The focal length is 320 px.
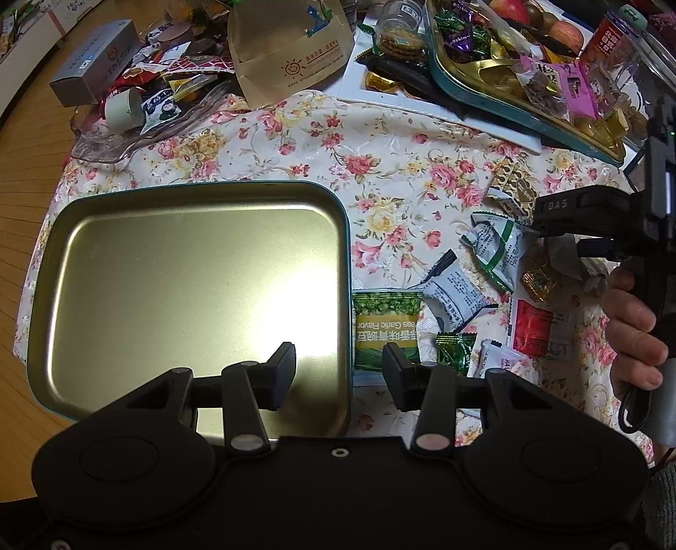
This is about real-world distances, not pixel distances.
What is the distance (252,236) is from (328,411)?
153 mm

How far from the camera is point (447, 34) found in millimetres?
243

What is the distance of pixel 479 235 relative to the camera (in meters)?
0.245

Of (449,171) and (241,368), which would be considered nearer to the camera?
(241,368)

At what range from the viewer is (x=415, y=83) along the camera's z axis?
28.1cm

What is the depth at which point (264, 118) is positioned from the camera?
0.853ft

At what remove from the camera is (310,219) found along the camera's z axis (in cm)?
26.0

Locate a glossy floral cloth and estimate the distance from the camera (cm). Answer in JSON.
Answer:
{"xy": [380, 169], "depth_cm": 27.7}

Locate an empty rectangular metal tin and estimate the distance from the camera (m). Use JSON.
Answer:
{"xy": [189, 275], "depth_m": 0.244}

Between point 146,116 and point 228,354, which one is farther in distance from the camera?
point 146,116

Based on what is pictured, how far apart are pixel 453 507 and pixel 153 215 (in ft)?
1.010

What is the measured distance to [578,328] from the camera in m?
0.241

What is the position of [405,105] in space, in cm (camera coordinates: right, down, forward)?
(6.5, -17.1, 27.9)

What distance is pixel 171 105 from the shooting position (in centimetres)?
26.0

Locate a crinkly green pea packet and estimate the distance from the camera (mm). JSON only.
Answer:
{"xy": [387, 330], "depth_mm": 227}

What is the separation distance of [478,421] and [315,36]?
1.272ft

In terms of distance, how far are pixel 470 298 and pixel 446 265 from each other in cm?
3.4

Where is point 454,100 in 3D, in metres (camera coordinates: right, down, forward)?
(0.114, -0.176, 0.268)

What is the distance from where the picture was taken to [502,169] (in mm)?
280

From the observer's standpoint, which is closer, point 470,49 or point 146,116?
point 470,49
